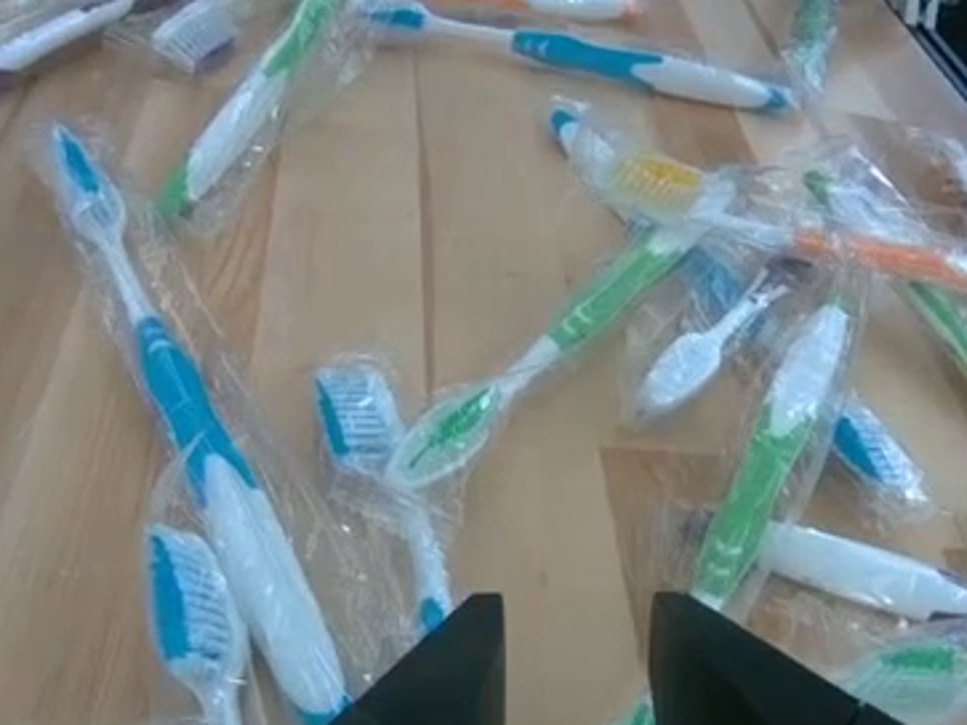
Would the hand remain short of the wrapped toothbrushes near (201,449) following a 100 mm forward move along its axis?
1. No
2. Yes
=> 1
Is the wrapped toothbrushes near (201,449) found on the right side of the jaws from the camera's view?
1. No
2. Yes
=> 1
